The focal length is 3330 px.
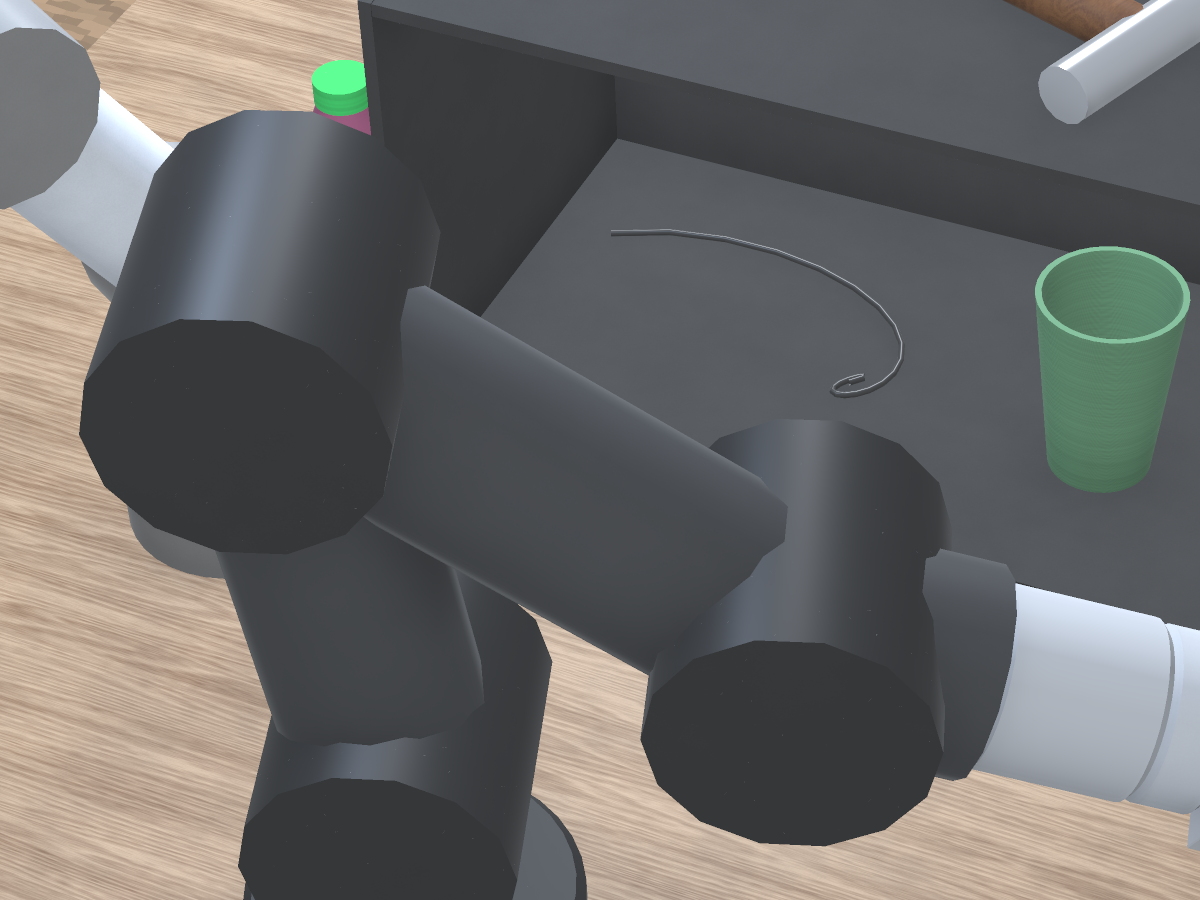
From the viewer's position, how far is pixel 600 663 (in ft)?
4.978

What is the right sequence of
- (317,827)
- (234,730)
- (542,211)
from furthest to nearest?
(542,211) > (234,730) > (317,827)

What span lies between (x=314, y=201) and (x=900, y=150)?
62.6 centimetres

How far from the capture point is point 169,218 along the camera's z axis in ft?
3.803

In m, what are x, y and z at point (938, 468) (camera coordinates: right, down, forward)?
(0.162, 0.009, 1.597)

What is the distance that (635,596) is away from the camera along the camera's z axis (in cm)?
118.6

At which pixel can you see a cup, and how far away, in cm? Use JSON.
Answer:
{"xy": [1102, 376], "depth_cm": 152.1}

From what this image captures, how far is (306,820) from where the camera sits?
1.266 meters

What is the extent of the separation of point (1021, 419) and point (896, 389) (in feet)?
0.210

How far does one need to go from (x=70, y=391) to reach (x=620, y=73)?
0.381 metres

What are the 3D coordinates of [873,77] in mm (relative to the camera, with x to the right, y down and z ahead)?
(117, -160, 1430)

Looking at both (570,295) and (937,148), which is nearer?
(937,148)

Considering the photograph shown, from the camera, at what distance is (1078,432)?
1.554 m

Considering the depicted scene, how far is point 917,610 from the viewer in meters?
1.203

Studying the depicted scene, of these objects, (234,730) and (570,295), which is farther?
(570,295)

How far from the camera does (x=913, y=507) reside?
123.8 cm

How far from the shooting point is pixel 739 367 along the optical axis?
1.658 meters

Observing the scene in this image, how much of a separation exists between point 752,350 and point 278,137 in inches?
20.83
